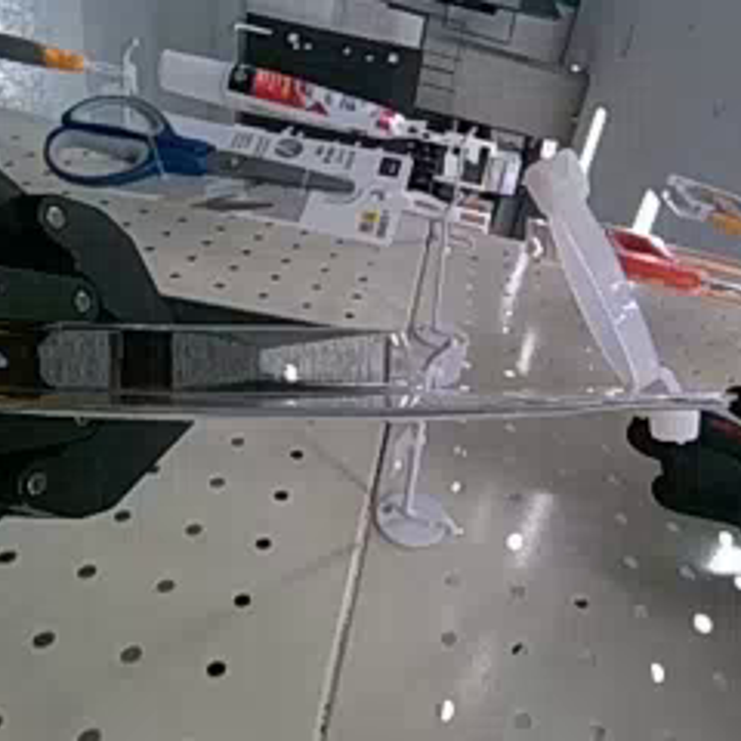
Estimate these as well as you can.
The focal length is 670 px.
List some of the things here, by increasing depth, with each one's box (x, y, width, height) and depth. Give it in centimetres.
- white plastic hook: [377, 423, 86, 127], 30.8 cm
- blue scissors: [43, 96, 312, 99], 38.0 cm
- white red tube: [157, 49, 257, 90], 51.7 cm

